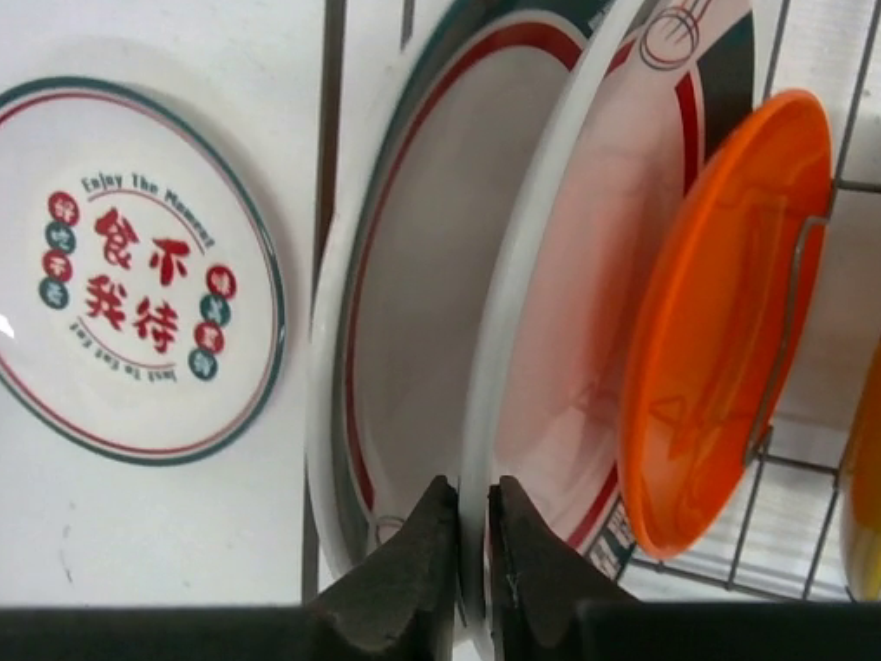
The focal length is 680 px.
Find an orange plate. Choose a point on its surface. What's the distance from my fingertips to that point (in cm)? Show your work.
Where the fingertips would meet: at (470, 490), depth ≈ 14.9 cm
Orange plate: at (698, 292), depth ≈ 17.7 cm
Forward = object depth - fingertip depth = 17.7 - 14.9 = 2.8 cm
Right of the fingertips ≈ 5.9 cm
Down from the fingertips ≈ -4.7 cm
Total distance = √(forward² + right² + down²) = √(2.8² + 5.9² + (-4.7)²) = 8.0 cm
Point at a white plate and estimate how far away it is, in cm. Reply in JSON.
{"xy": [111, 264], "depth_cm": 35.5}
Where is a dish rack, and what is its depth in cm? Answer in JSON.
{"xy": [770, 550], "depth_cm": 30.6}
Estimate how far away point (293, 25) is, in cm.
30.8
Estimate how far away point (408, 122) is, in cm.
13.8
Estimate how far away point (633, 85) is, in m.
0.167
